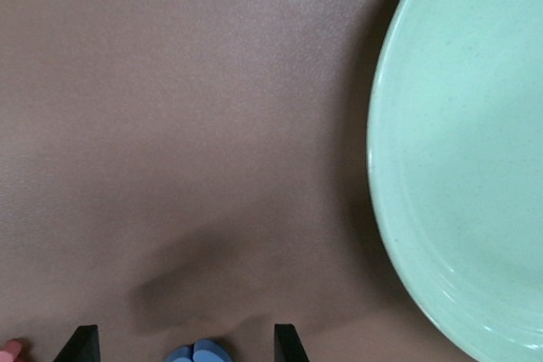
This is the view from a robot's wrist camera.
L/R offset to the green plate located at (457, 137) from the tips, in centimeters? Count right as positive.
10.3
From the gripper's perspective, how far above or below its aim is the green plate, in centimeters? Use signs: + is up.
8.1
